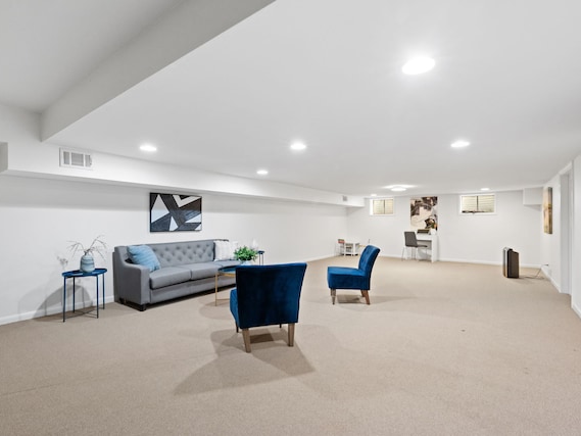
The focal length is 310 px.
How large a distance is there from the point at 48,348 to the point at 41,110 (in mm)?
2534

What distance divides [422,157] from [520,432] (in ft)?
11.1

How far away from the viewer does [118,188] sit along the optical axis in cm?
500

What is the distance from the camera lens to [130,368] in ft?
8.88

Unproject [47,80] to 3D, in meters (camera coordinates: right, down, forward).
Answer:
(-2.07, -1.17, 2.60)

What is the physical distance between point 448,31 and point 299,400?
8.00ft

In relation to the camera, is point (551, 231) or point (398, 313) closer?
point (398, 313)

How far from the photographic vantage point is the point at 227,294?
5.45m

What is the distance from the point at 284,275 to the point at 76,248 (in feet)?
11.2

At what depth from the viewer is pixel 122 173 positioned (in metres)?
4.41

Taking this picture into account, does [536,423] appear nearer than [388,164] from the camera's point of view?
Yes

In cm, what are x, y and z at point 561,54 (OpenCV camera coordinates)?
(148, -89, 170)

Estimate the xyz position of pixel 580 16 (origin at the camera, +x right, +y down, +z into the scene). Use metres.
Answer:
(1.27, -0.89, 1.37)

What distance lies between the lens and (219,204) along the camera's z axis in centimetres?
673

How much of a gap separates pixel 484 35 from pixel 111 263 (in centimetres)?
536

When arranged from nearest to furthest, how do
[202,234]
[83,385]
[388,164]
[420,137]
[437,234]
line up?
[83,385]
[420,137]
[388,164]
[202,234]
[437,234]

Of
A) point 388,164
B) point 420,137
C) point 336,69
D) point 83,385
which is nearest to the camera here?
point 336,69

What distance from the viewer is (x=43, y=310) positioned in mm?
4177

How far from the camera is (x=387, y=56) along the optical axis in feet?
5.67

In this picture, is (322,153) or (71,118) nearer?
(71,118)

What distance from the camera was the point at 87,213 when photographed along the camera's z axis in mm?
4634

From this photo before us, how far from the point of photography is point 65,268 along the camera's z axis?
4.40m

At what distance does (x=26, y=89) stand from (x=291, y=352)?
3.50m
